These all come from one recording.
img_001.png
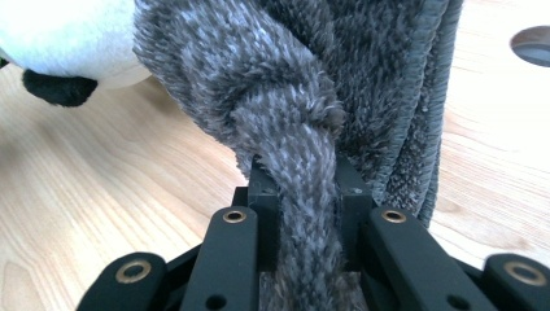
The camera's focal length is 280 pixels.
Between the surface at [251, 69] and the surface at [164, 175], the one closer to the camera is the surface at [251, 69].
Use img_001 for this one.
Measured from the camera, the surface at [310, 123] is 0.080 meters away.
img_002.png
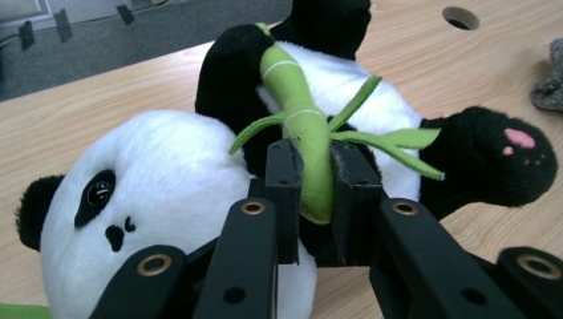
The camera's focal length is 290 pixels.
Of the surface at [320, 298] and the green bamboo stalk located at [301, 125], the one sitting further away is the surface at [320, 298].
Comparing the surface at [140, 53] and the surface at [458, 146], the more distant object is the surface at [140, 53].
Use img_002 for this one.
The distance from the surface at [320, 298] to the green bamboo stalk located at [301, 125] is 0.131 meters.
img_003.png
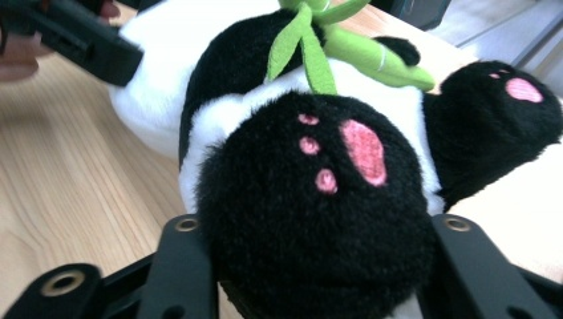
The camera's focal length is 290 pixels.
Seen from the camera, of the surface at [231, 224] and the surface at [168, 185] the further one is the surface at [168, 185].
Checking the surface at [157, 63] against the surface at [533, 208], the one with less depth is the surface at [157, 63].
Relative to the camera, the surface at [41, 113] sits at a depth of 0.240 meters.
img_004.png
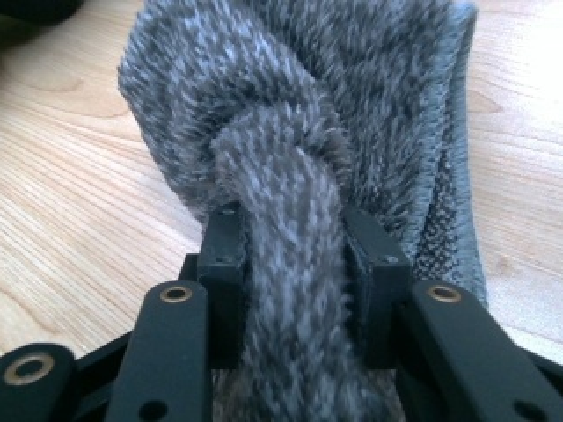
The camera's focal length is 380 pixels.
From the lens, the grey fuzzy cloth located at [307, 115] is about 0.086 meters away.
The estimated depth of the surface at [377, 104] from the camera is 0.103 meters.
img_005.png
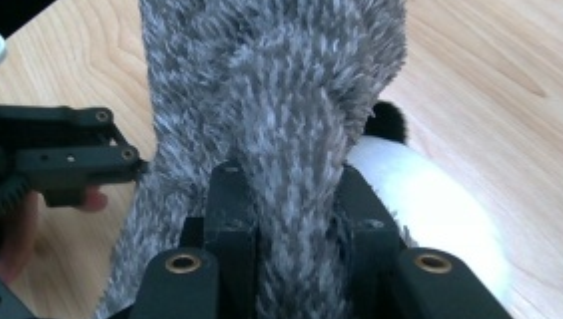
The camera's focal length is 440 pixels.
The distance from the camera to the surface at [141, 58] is 0.302 meters.
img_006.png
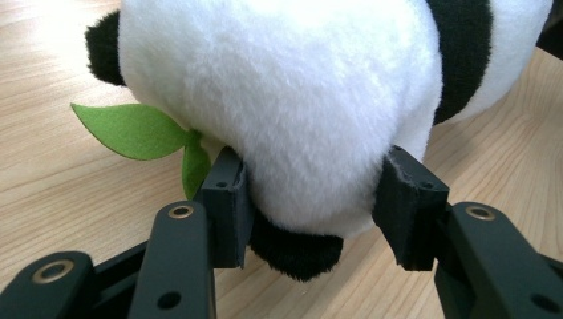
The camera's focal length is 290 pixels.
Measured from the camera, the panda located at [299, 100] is 0.076 meters away.
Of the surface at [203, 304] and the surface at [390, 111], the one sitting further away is the surface at [390, 111].
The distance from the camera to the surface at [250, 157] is 0.084 meters.
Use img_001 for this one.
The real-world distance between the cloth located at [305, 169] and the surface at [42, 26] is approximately 0.168 meters.
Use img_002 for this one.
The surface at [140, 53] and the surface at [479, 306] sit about 1.369 meters from each other.
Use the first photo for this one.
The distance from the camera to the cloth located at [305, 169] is 0.076 meters.
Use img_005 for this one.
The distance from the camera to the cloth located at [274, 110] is 0.085 meters.
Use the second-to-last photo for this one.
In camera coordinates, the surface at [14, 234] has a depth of 0.192 meters.
